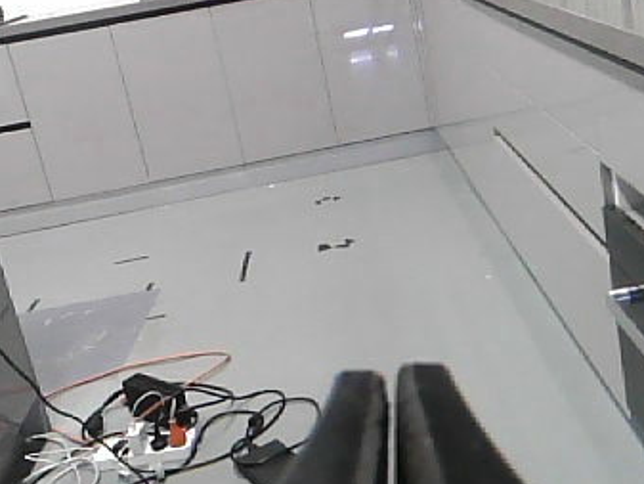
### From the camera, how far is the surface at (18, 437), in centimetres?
Depth: 213 cm.

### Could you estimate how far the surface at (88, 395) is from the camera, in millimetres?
2447 mm.

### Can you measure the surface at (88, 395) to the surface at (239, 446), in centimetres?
Close to 58 cm.

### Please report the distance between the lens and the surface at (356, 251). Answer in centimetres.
I'd say 302 cm.

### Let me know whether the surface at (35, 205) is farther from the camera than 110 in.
yes

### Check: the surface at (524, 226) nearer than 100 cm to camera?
no

